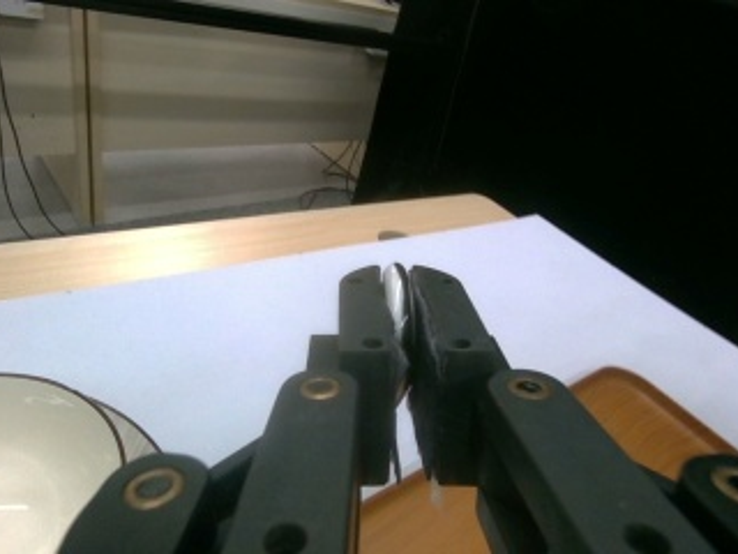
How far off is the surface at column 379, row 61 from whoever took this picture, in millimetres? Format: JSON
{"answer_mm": 1714}
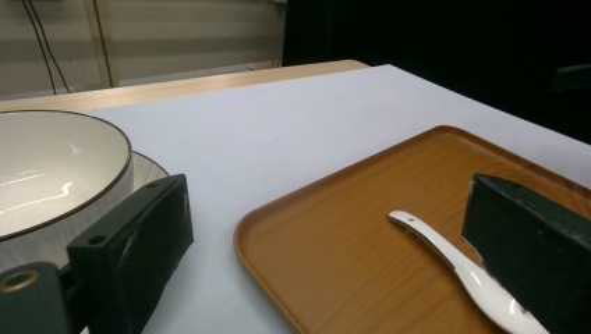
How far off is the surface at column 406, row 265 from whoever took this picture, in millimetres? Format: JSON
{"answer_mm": 227}
